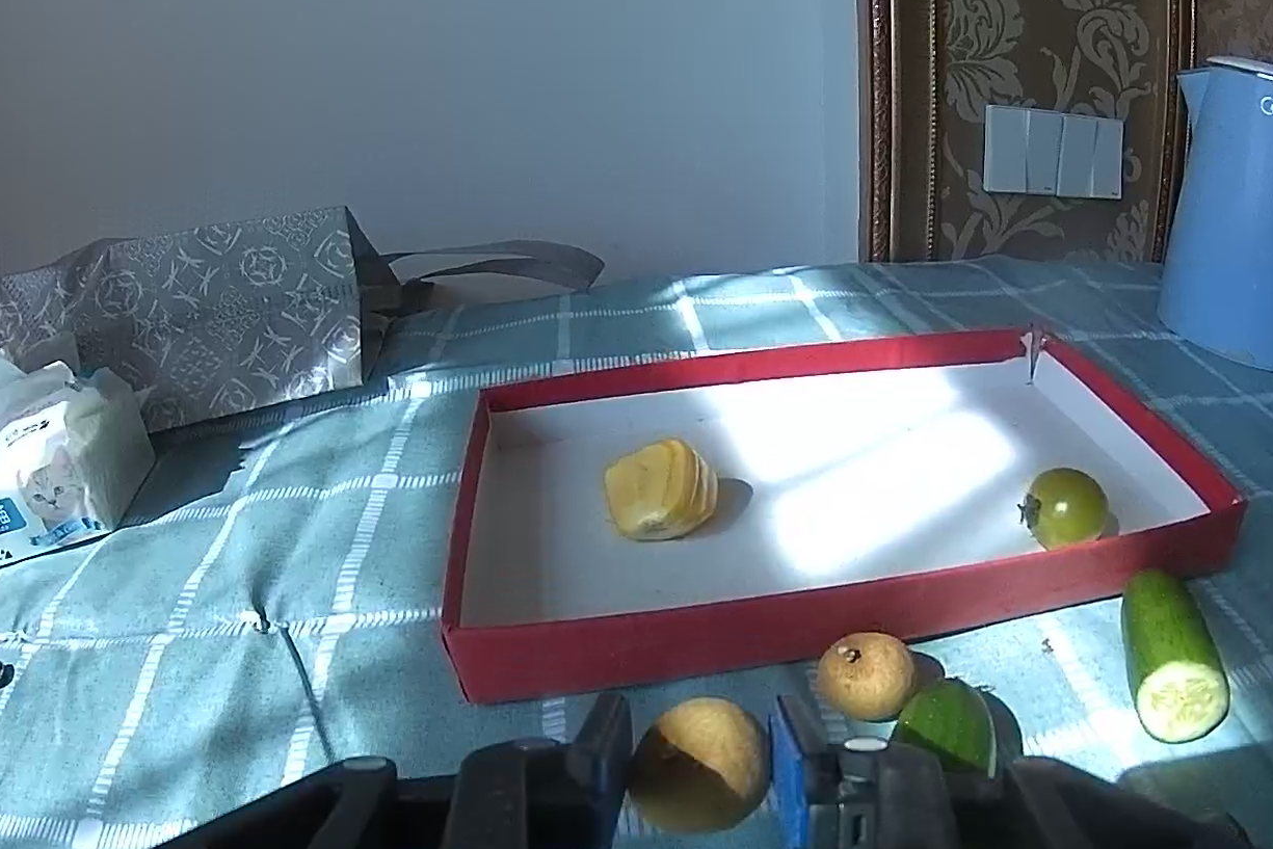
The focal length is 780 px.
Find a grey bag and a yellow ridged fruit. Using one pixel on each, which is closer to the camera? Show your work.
Grey bag: at (221, 319), depth ≈ 41.9 cm
Yellow ridged fruit: at (661, 487), depth ≈ 30.5 cm
Depths: 30.5 < 41.9
Closer to the camera: yellow ridged fruit
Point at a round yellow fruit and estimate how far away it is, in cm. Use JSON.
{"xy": [701, 760], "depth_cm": 13.2}
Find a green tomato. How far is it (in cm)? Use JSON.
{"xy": [1065, 506], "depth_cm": 28.0}
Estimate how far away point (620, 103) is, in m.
0.653
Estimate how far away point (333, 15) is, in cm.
55.1
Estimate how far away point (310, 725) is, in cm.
23.6
